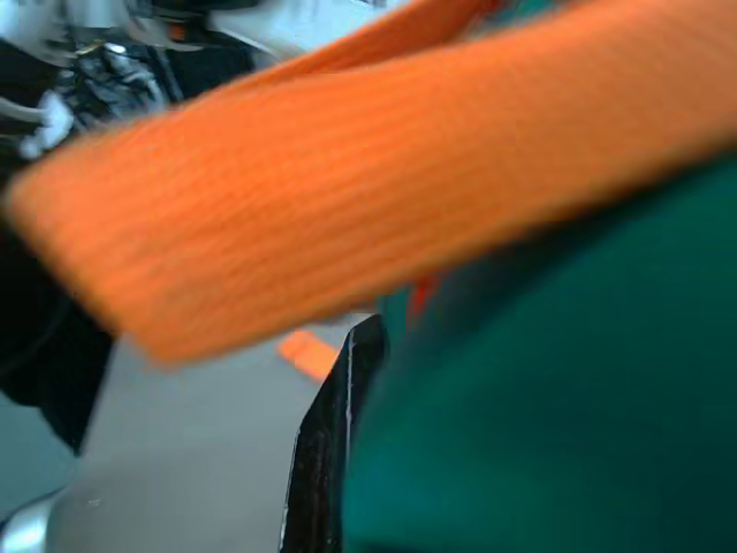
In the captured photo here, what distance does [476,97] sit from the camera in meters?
0.042

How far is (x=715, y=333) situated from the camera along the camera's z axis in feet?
0.126

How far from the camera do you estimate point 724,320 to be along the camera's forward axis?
0.038 m

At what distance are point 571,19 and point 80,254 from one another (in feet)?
0.186

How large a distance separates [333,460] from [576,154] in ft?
0.166

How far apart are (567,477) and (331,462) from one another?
1.27 inches

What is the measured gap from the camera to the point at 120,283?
0.046 meters

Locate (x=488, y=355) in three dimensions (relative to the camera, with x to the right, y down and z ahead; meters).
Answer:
(0.014, 0.009, 0.049)

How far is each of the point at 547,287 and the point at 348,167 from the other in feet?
0.075

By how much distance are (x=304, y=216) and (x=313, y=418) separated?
44 millimetres

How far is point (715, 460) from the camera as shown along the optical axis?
40 mm

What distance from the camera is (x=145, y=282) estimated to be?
4.3 centimetres

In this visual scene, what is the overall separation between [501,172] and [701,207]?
0.017 meters

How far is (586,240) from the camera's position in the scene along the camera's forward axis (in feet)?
0.142

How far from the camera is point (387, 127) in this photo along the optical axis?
0.042 m

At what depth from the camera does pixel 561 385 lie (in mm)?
46

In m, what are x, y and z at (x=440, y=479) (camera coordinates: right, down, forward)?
(0.009, 0.024, 0.053)

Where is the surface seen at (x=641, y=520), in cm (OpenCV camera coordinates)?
(2.8, 2.4, 4.4)
